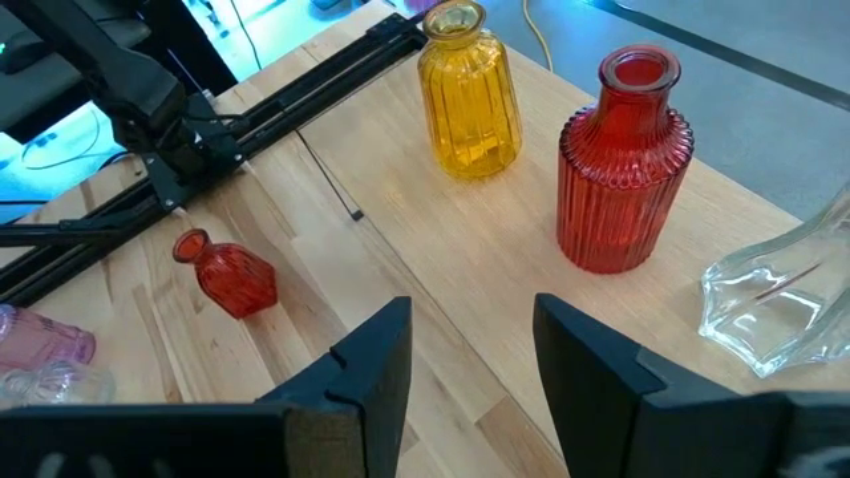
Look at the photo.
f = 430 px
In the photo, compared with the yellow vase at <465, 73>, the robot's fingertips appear lower.
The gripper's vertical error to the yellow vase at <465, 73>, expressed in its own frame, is 5.8 cm up.
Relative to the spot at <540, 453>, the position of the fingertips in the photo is higher.
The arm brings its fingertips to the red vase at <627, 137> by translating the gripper 7.3 cm to the right, 3.2 cm up and 9.4 cm forward.
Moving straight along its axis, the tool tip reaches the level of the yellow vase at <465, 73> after 17.3 cm.
